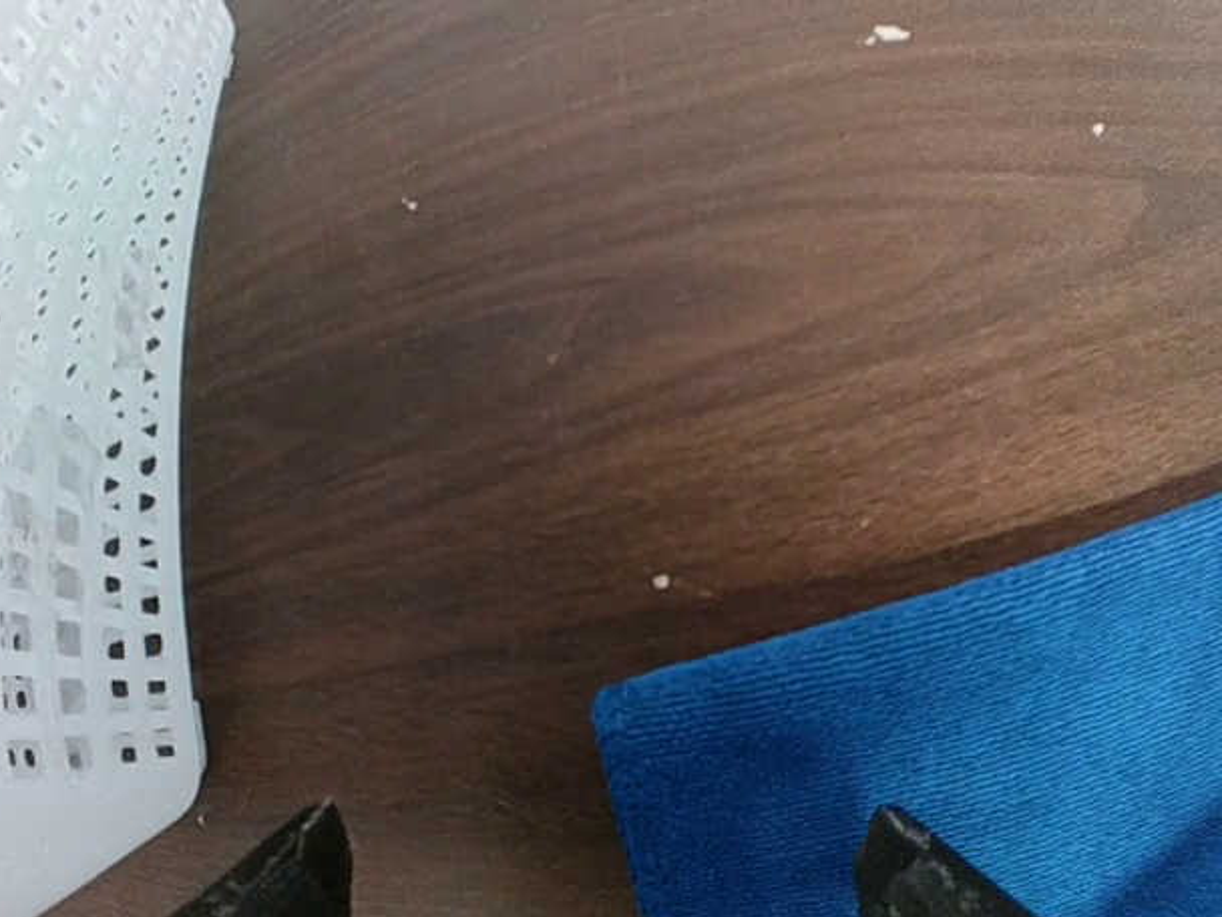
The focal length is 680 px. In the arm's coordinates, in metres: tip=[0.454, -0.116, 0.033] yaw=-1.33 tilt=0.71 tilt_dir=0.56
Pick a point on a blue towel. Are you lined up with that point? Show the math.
Blue towel: at (1032, 704)
Going straight down, the gripper lands at: (626, 832)
Gap right in the image ≈ 0.070 m
Gap up in the image ≈ 0.020 m
Image right, in the arm's axes = (cos(yaw), sin(yaw)) = (cos(-1.33), sin(-1.33)) = (0.238, -0.971)
Image up, in the arm's axes = (-sin(yaw), cos(yaw)) = (0.971, 0.238)
Move = gap right · image right + gap up · image up = 0.070 · (0.238, -0.971) + 0.020 · (0.971, 0.238) = (0.036, -0.063) m
Goal = tip + move = (0.454, -0.116) + (0.036, -0.063) = (0.490, -0.179) m
Length of the move = √(0.036² + (-0.063)²) = 0.073 m
Lined up (within 0.02 m)? 0.073 ≥ 0.02, so no
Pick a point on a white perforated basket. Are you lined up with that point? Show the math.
White perforated basket: at (77, 105)
Going straight down, the gripper lands at: (626, 832)
Gap right in the image ≈ -0.107 m
Gap up in the image ≈ 0.140 m
Image right, in the arm's axes = (cos(yaw), sin(yaw)) = (cos(-1.33), sin(-1.33)) = (0.238, -0.971)
Image up, in the arm's axes = (-sin(yaw), cos(yaw)) = (0.971, 0.238)
Move = gap right · image right + gap up · image up = -0.107 · (0.238, -0.971) + 0.140 · (0.971, 0.238) = (0.110, 0.137) m
Goal = tip + move = (0.454, -0.116) + (0.110, 0.137) = (0.564, 0.021) m
Length of the move = √(0.110² + 0.137²) = 0.176 m
Lined up (within 0.02 m)? 0.176 ≥ 0.02, so no
